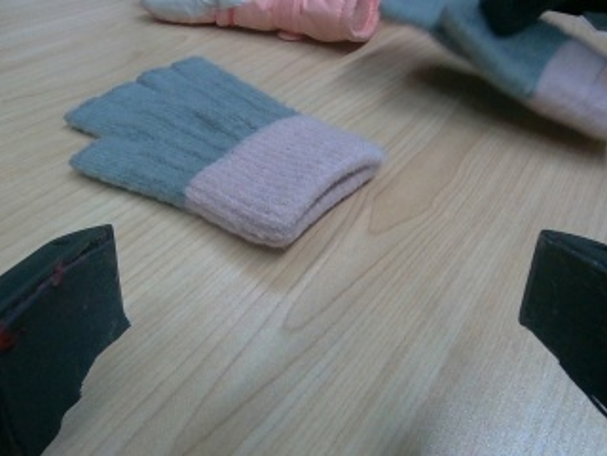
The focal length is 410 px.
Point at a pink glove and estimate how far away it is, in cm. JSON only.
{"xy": [325, 19], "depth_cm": 28.8}
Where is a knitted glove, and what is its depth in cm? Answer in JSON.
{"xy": [203, 147], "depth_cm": 19.9}
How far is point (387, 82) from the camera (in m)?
0.27
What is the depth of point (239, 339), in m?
0.14
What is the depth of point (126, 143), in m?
0.20
